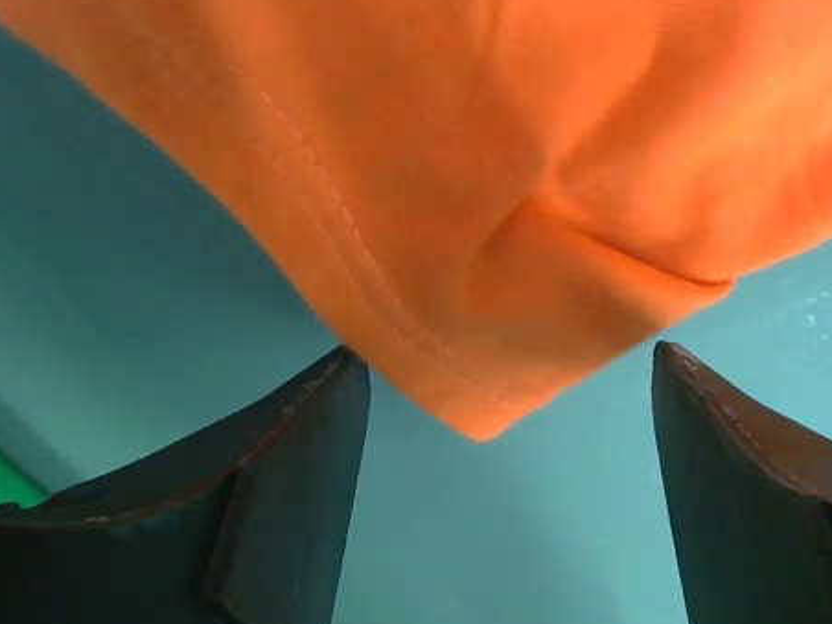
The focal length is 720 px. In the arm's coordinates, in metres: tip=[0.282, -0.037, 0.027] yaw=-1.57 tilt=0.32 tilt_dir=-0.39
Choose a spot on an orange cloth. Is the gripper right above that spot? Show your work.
Orange cloth: at (520, 85)
Spot straight below the gripper: (507, 362)
Error right in the image: about 0.003 m
Error up in the image: about 0.058 m
Image right, in the arm's axes = (cos(yaw), sin(yaw)) = (cos(-1.57), sin(-1.57)) = (0.001, -1.000)
Image up, in the arm's axes = (-sin(yaw), cos(yaw)) = (1.000, 0.001)
Move = error right * image right + error up * image up = 0.003 * (0.001, -1.000) + 0.058 * (1.000, 0.001) = (0.058, -0.003) m
New position = tip + move = (0.282, -0.037) + (0.058, -0.003) = (0.340, -0.040) m
Distance to move = sqrt(0.058^2 + (-0.003)^2) = 0.058 m
Lined up (within 0.02 m)? 0.058 >= 0.02, so no
